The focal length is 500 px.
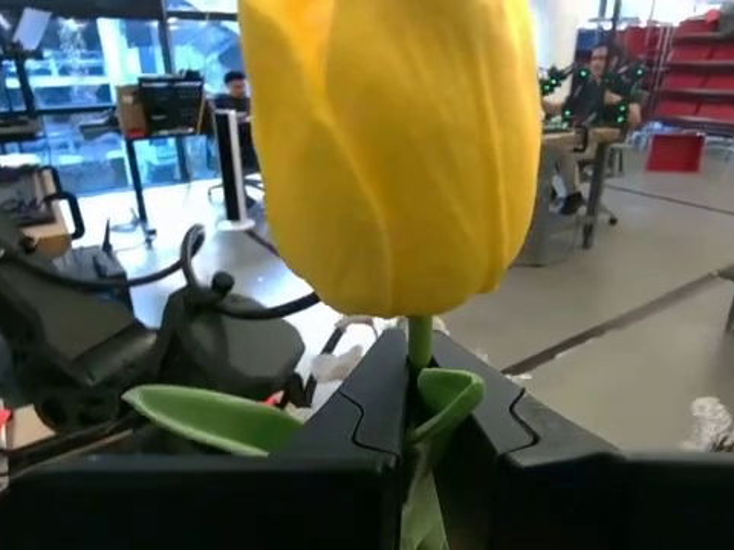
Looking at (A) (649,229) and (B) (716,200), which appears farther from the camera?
(B) (716,200)

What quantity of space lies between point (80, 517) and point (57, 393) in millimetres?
309

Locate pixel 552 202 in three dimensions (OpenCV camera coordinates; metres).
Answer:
(1.342, -0.526, 3.546)

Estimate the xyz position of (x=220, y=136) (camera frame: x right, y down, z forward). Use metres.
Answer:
(-1.167, -1.110, 3.973)

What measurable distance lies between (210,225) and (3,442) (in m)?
3.834

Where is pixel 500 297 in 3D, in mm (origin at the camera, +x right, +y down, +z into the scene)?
(805, 131, 2972)

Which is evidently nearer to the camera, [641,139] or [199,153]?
[199,153]

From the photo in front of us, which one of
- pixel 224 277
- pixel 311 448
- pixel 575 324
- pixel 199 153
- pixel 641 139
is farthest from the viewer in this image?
pixel 641 139

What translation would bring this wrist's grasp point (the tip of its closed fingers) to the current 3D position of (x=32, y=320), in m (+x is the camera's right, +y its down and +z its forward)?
(-0.213, 0.010, 0.189)

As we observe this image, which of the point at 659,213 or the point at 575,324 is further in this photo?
the point at 659,213

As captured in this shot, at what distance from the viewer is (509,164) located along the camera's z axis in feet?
0.244

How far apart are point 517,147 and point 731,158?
7.028 m

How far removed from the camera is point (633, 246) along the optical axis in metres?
3.598

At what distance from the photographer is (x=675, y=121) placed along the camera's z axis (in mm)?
5526

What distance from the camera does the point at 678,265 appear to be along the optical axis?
129.18 inches

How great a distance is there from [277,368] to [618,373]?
2327mm

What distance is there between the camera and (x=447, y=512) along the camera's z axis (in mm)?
84

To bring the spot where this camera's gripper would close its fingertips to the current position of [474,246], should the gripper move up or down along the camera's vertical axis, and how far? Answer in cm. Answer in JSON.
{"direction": "up", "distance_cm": 2.2}

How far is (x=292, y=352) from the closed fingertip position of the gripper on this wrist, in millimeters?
182

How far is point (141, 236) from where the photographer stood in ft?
12.976

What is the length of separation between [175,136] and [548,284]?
9.903 feet

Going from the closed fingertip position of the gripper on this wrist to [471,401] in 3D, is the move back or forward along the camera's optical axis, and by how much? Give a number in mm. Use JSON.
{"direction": "back", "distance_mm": 37}

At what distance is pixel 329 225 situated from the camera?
0.077 meters

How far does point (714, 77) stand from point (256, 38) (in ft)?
22.344

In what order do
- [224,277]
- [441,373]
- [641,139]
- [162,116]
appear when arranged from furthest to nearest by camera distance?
[641,139] → [162,116] → [224,277] → [441,373]

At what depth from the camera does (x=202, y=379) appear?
0.254m

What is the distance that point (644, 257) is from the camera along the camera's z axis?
11.196ft
